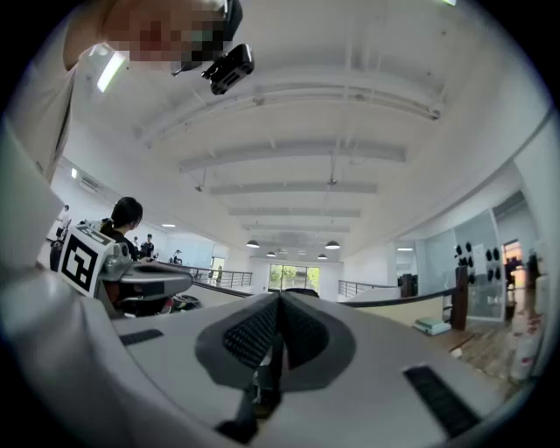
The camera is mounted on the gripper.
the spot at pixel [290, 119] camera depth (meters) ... 1.93
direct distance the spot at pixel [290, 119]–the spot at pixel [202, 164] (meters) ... 2.41
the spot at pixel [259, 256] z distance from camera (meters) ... 8.45
